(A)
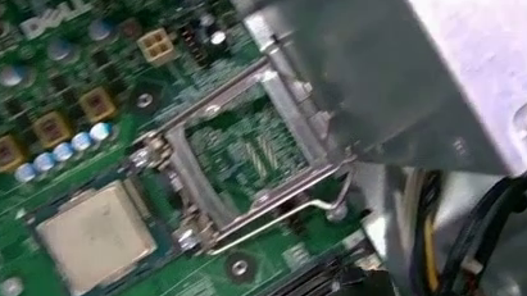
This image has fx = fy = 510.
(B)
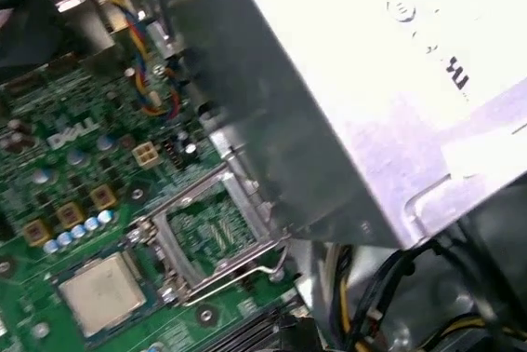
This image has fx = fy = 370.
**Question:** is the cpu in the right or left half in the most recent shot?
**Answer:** left

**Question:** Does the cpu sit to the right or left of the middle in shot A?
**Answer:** left

